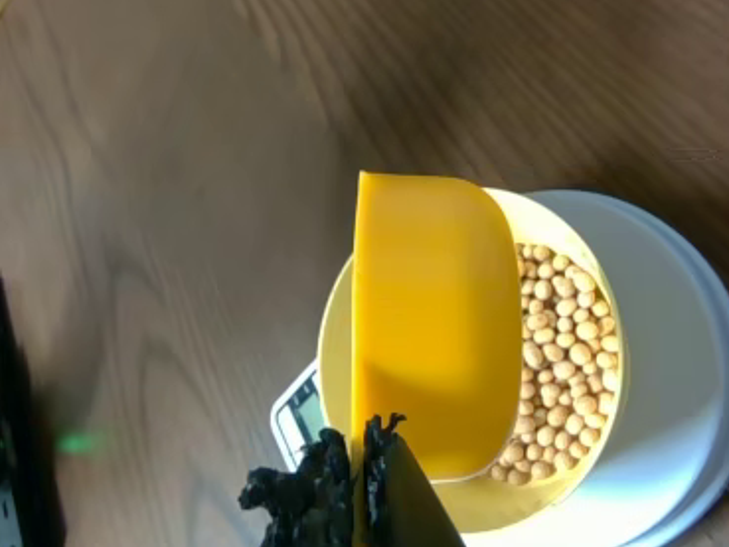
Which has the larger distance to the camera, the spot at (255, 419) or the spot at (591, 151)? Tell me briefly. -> That would be the spot at (255, 419).
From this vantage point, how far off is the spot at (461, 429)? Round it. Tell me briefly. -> It's roughly 11 centimeters from the lens.
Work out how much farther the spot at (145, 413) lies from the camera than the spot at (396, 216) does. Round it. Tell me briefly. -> by 33 centimeters
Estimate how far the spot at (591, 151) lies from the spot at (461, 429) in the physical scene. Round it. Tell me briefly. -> Approximately 22 centimeters.
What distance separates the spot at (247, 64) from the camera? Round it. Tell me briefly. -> It's roughly 46 centimeters from the lens.
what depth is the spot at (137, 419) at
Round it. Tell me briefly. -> It's 46 centimeters away.
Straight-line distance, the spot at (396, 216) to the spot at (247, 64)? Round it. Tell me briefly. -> Just about 37 centimeters.
